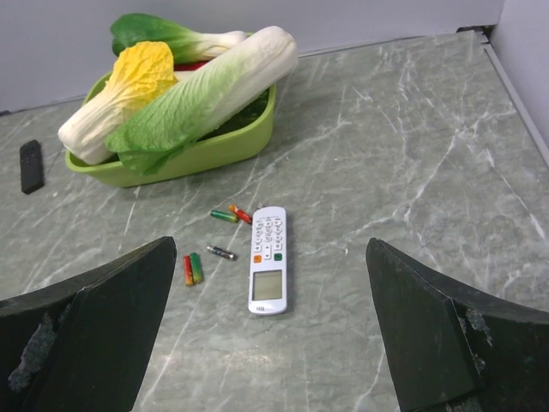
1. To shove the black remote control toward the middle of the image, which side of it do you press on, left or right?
left
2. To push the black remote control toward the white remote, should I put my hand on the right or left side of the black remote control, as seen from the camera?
left
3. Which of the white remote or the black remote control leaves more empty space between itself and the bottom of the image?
the black remote control
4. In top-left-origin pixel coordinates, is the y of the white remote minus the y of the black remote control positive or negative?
positive
